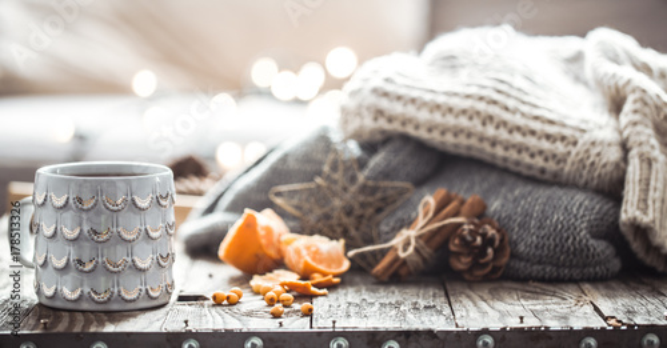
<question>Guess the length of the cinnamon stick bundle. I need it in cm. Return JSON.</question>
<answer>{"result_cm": 8.9}</answer>
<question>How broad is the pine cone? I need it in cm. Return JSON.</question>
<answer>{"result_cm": 4.3}</answer>
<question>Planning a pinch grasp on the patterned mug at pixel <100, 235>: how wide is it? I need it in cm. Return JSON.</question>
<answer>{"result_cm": 8.9}</answer>
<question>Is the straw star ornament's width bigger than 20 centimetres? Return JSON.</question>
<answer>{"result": false}</answer>
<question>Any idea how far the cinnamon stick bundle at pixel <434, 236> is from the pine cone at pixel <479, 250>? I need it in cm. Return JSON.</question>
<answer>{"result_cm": 3.3}</answer>
